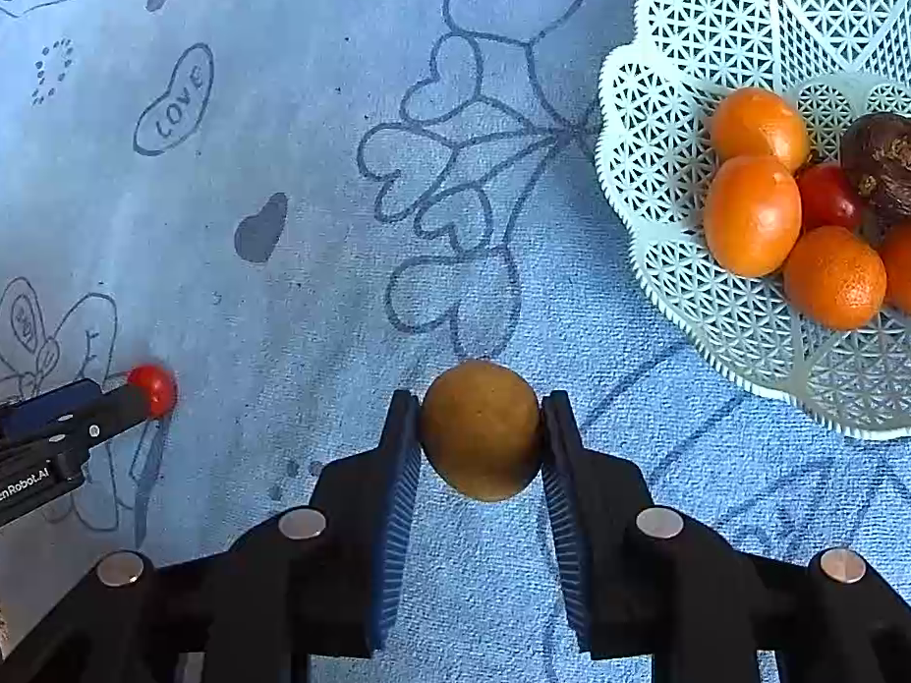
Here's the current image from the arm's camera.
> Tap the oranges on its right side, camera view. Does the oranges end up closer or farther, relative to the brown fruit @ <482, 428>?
closer
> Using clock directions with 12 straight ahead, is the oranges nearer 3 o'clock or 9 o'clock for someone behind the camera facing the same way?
3 o'clock
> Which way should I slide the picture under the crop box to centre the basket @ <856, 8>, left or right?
left
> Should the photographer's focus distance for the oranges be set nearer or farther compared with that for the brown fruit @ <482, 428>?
farther
